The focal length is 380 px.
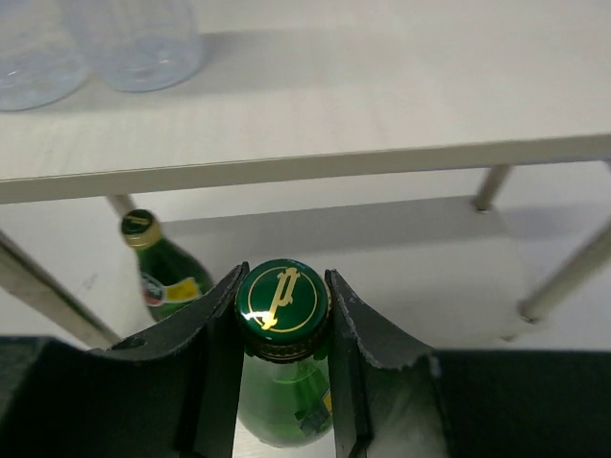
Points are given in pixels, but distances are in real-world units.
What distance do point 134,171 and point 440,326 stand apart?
363 millimetres

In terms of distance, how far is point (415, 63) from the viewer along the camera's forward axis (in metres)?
0.223

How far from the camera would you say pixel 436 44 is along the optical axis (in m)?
0.236

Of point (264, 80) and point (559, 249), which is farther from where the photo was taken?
point (559, 249)

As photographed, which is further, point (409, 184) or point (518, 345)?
point (409, 184)

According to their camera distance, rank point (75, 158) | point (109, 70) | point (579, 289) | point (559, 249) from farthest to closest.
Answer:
point (559, 249)
point (579, 289)
point (109, 70)
point (75, 158)

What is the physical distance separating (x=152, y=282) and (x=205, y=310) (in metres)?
0.230

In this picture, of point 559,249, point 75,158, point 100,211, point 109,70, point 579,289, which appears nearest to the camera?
point 75,158

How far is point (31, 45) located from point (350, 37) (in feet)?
0.576

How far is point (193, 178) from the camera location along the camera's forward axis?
18.0 centimetres

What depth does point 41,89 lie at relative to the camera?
7.62 inches

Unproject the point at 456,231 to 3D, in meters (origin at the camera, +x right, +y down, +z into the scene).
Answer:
(0.200, 0.004, 0.496)

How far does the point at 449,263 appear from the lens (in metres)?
0.467

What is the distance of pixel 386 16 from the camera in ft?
0.844

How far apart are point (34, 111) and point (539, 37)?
0.305m

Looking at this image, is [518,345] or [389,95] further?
[518,345]

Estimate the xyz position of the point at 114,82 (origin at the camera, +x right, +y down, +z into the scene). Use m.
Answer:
(-0.104, -0.080, 0.203)

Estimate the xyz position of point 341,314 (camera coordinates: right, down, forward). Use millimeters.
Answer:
(10, 23, 102)

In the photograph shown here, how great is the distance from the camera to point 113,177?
0.175 m

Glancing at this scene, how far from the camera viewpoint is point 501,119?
0.631 ft

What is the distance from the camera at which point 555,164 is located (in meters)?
0.665

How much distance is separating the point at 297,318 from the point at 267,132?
12.0 centimetres

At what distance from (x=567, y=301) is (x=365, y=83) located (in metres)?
0.472
